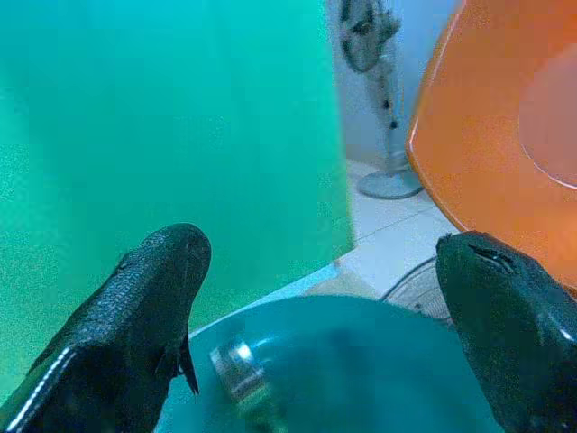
(1) Say which is more distant from the camera: the surface at <459, 32> or the surface at <157, 344>.
Solution: The surface at <459, 32>.
(2) Please tell me the depth of the surface at <179, 270> as seen from the camera. Measure in millimetres.
Solution: About 83 millimetres.
(3) What's the length of the vector from the surface at <10, 195> to the surface at <179, 270> (millimetres)?
Solution: About 240 millimetres.
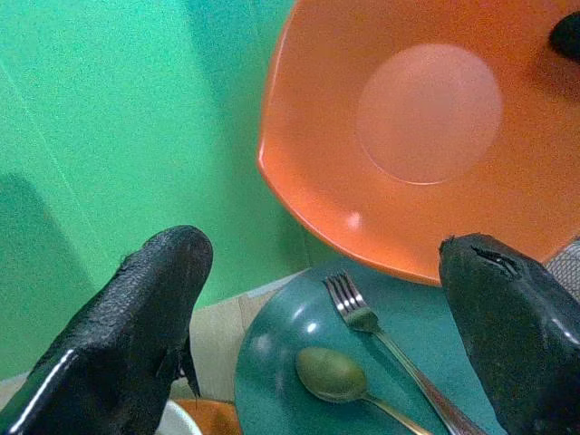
(4) Say which is more distant from the camera: the surface at <128, 95> or the surface at <497, 247>.
Solution: The surface at <128, 95>.
(5) Please tell me the depth of the surface at <311, 105> as seen from the camera. Measure in millimetres.
Solution: About 240 millimetres.
(6) What's the length of the vector from the surface at <227, 116> to the surface at <473, 361> (millimetres)?
Solution: About 291 millimetres.
